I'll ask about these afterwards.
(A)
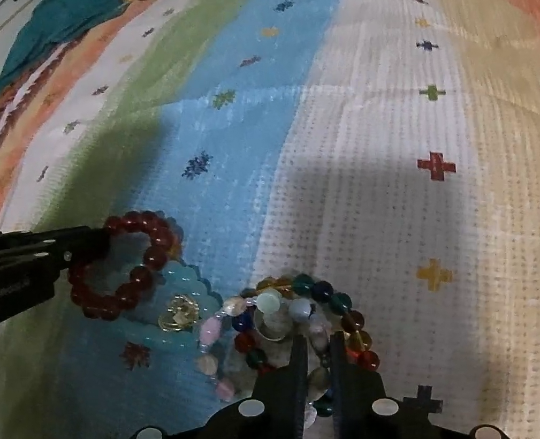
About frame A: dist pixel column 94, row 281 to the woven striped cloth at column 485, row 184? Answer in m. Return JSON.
{"estimate_m": 0.229}
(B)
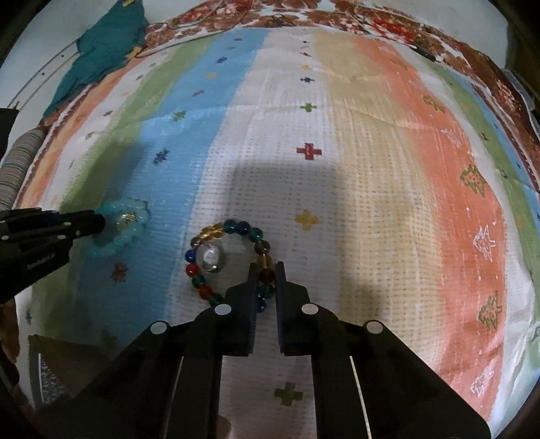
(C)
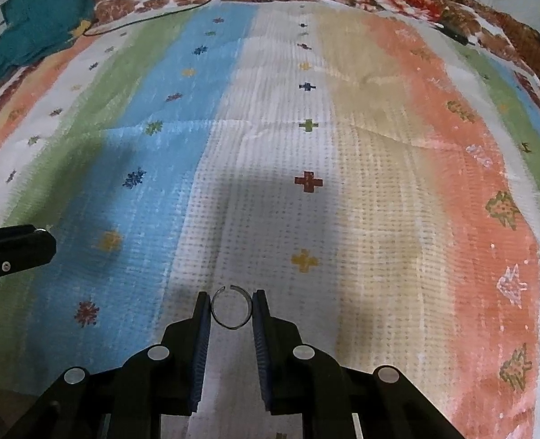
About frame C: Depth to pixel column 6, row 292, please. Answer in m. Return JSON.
{"estimate_m": 0.150}
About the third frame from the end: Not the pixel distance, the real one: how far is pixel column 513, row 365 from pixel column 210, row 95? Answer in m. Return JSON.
{"estimate_m": 0.259}
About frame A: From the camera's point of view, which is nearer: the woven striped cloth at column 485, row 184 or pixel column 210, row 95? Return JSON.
{"estimate": "woven striped cloth at column 485, row 184"}
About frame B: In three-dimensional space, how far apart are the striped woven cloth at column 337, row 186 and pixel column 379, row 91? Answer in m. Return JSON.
{"estimate_m": 0.175}
